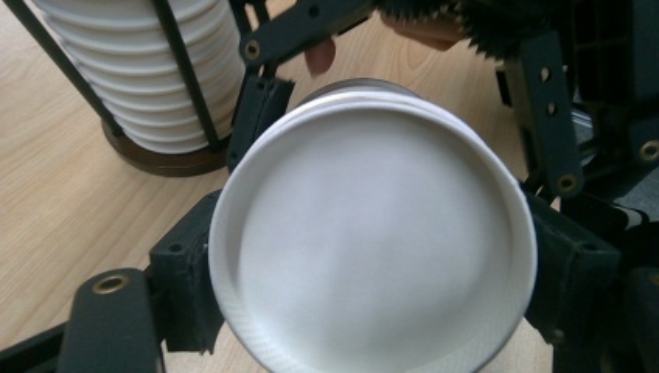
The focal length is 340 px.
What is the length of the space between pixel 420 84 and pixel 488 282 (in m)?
0.242

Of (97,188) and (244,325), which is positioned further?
(97,188)

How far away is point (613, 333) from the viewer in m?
0.064

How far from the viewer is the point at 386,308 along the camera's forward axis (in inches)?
2.92

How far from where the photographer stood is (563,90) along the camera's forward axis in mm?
93

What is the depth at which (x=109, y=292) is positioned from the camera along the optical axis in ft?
0.199

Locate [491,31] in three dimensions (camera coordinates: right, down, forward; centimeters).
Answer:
(4.6, -4.4, 9.5)

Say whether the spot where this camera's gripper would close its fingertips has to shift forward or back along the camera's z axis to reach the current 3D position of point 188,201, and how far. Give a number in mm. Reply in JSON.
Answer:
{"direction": "forward", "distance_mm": 97}

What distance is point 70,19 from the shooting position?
13.8 centimetres

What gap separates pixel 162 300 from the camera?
68 millimetres

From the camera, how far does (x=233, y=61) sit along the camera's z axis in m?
0.192

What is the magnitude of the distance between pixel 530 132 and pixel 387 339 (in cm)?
7.5

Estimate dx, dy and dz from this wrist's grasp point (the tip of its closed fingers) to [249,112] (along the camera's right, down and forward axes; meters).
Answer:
(-0.040, -0.036, 0.014)

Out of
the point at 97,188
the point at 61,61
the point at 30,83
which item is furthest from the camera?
the point at 30,83

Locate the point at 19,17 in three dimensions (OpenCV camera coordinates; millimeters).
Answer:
(-134, -73, 145)

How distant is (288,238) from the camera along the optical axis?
72 mm

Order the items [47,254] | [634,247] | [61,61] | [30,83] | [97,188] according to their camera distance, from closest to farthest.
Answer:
[61,61], [47,254], [97,188], [30,83], [634,247]

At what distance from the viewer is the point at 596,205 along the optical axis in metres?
0.361

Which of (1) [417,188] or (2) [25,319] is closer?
(1) [417,188]

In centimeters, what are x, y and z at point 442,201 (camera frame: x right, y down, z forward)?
(2.3, 0.3, 6.9)

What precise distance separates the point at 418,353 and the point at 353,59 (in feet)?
0.865

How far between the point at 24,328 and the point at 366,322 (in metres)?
0.190

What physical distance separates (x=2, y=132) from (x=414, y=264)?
285 millimetres

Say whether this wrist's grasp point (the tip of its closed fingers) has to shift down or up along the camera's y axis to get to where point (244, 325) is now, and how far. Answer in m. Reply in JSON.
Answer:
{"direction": "down", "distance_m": 0.024}

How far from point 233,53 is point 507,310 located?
180mm

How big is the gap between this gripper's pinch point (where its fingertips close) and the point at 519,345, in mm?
141

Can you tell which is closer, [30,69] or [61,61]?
[61,61]
